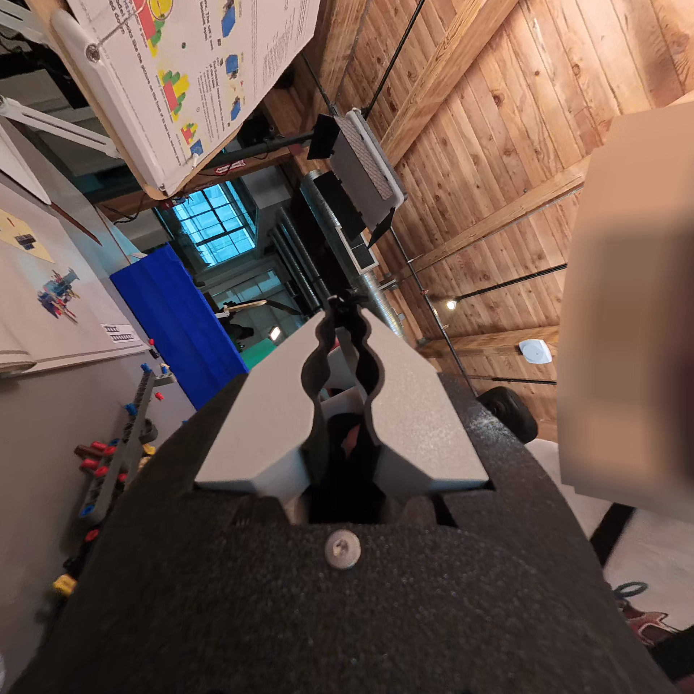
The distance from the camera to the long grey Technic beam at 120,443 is 0.18 m.
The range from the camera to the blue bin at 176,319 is 0.49 m.
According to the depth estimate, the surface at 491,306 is 3.44 m from the camera.
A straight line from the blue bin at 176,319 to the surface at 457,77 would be 3.15 m long.
